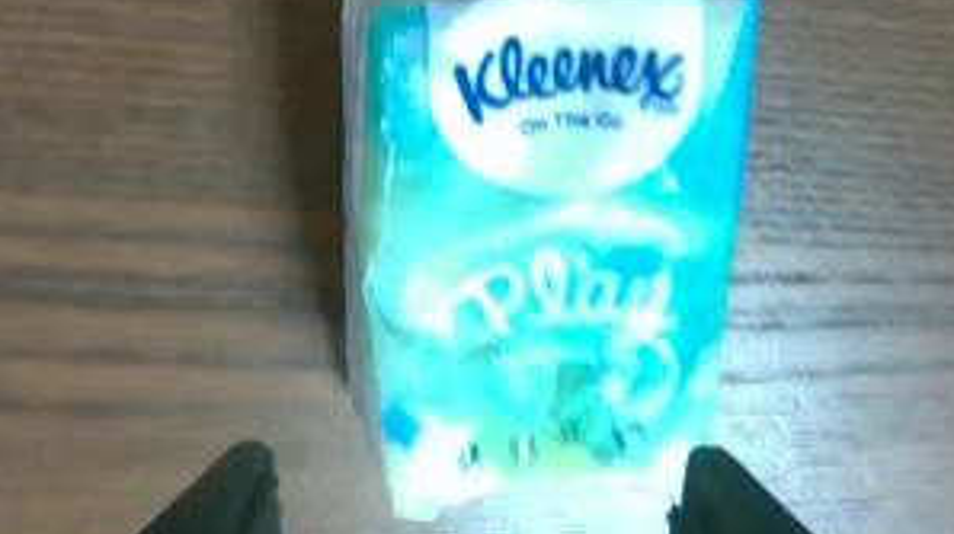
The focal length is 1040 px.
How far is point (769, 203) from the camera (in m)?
0.179
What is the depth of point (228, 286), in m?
0.161
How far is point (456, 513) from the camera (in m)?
0.185
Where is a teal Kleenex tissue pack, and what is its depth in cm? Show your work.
Position in the image: (542, 71)
Opposite edges: (350, 238), (735, 229)
Size in the image = sqrt((735 - 350)^2 + (238 - 229)^2) = 385 px
Actual size ≈ 5.1 cm
Depth = focal length * actual size / size in the image = 1040 * 5.1 / 385 = 13.8 cm
